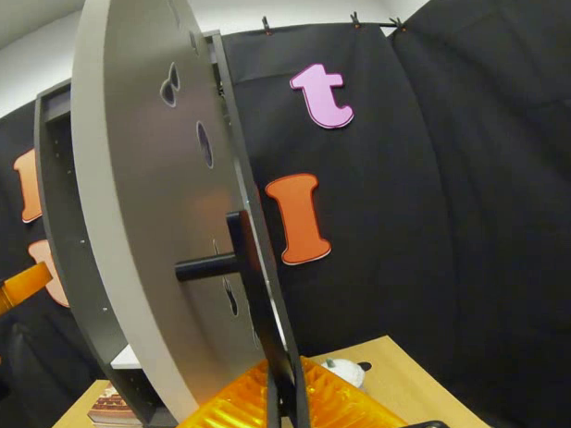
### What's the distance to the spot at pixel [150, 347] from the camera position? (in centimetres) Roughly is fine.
9

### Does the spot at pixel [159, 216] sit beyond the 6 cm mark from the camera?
yes

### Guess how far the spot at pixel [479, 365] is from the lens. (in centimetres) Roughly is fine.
87

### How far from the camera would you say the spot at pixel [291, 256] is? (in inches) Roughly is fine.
34

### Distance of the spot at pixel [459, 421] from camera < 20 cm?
no

